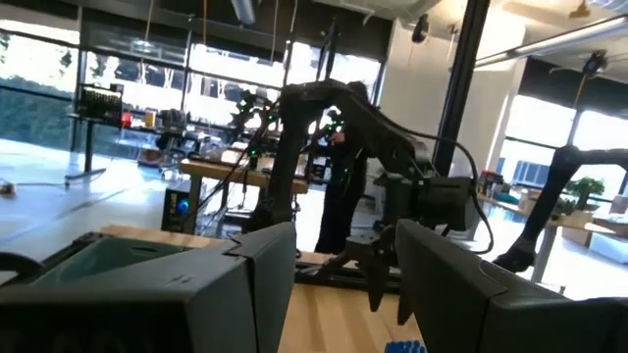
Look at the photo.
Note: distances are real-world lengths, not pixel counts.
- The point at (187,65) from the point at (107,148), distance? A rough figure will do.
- 1.5m
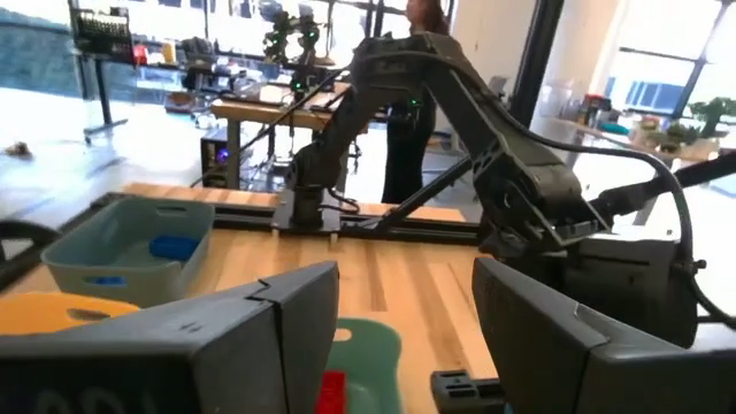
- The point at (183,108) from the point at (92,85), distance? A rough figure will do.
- 0.9m
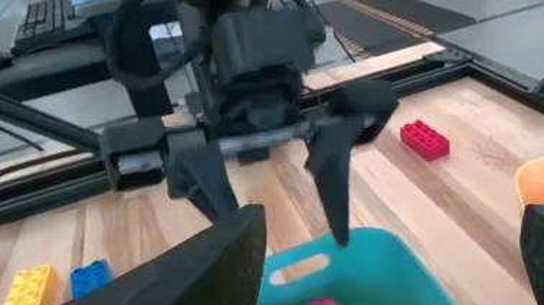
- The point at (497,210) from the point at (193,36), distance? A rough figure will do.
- 0.3m
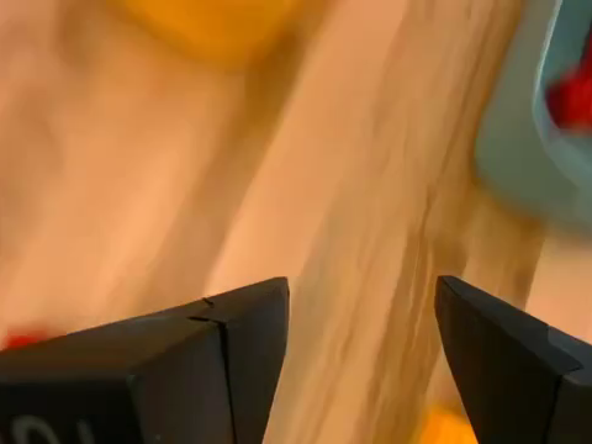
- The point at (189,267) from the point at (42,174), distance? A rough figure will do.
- 0.1m
